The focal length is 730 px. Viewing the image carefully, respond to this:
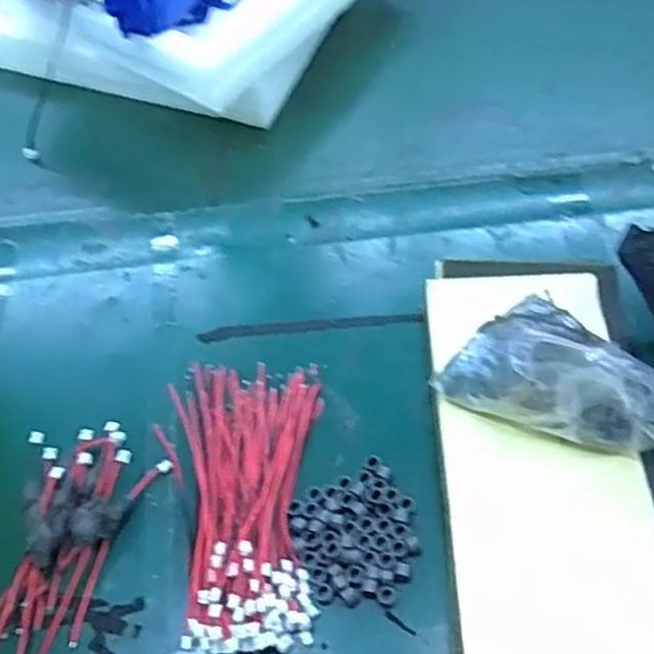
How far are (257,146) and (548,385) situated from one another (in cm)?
35.8

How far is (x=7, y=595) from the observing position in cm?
41.6

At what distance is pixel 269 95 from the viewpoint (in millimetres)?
634

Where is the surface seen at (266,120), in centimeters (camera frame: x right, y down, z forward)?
(-4.9, -17.2, 64.8)

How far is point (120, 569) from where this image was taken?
0.426 m

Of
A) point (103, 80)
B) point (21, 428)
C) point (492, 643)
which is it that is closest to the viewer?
point (492, 643)

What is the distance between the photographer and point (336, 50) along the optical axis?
727 mm

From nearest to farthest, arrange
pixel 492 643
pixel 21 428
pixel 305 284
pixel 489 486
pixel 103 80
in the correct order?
pixel 492 643 < pixel 489 486 < pixel 21 428 < pixel 305 284 < pixel 103 80

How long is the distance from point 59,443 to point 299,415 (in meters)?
0.150

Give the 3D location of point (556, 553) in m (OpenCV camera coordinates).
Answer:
(0.132, 0.130, 0.401)

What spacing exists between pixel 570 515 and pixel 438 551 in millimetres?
80

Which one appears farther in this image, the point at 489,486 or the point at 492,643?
the point at 489,486

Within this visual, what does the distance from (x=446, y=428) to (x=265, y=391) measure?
121mm

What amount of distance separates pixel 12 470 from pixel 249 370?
0.156 m

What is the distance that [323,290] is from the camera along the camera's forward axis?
0.536m

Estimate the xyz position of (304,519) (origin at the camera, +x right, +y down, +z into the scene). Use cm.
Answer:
(-1.3, 11.4, 42.8)

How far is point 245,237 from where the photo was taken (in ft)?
1.878

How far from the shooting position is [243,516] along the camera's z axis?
0.424 meters

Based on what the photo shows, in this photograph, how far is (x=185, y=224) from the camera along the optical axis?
585 millimetres

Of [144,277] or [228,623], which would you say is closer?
[228,623]

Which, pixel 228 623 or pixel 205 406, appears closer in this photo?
pixel 228 623

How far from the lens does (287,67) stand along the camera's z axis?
645 millimetres

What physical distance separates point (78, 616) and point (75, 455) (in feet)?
0.325
